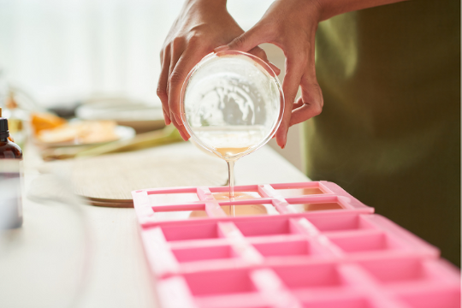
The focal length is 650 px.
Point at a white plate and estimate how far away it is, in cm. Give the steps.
Position in the image: (118, 131)
Edge pixels: (37, 144), (134, 132)
Size in the image = sqrt((134 - 37)**2 + (144 - 132)**2) = 98 px
True size ~ 18.5 cm
Depth = focal length * true size / size in the image = 650 * 18.5 / 98 = 122.7 cm
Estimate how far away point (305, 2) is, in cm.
73.2
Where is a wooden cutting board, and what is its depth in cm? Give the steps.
Position in the image: (142, 173)
Edge pixels: (48, 166), (226, 164)
Size in the image = sqrt((226 - 48)**2 + (166 - 164)**2) = 178 px
True size ~ 26.0 cm
Depth = focal length * true size / size in the image = 650 * 26.0 / 178 = 94.9 cm
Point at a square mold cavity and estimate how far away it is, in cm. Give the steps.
Position in the image: (310, 275)
Edge pixels: (276, 274), (343, 278)
Size in the image = sqrt((343 - 276)**2 + (278 - 274)**2) = 67 px
True size ~ 5.4 cm
Depth = focal length * true size / size in the image = 650 * 5.4 / 67 = 52.4 cm
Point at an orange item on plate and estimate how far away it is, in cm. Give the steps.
Position in the image: (45, 121)
Edge pixels: (31, 121), (65, 121)
Size in the image = 65 - 31 = 34 px
True size ~ 6.4 cm
Depth = focal length * true size / size in the image = 650 * 6.4 / 34 = 122.4 cm
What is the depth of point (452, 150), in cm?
77.5
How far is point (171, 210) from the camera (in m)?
0.62
